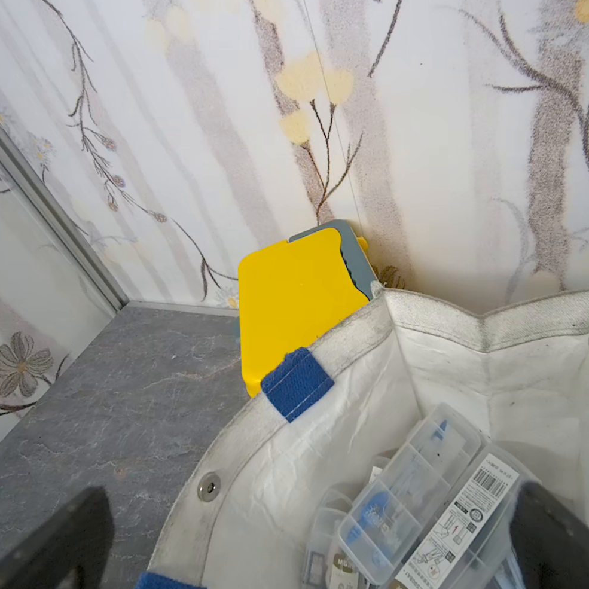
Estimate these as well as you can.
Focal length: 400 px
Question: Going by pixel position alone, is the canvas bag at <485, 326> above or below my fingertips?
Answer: above

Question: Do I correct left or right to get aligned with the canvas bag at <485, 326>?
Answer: right

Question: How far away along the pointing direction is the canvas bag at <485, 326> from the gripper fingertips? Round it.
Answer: 0.14 meters

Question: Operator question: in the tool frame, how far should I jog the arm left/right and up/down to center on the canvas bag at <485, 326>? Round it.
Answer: right 0.10 meters, then down 0.04 meters

